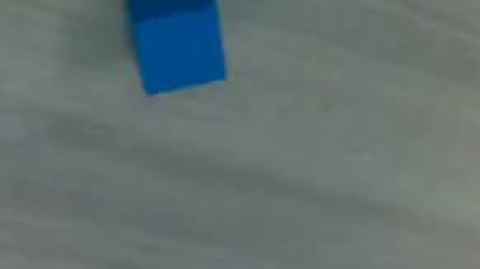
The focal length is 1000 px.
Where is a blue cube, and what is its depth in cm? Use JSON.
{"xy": [178, 33], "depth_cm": 29.4}
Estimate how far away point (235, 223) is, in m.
0.359
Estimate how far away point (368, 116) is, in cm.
34.3
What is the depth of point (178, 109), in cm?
33.6
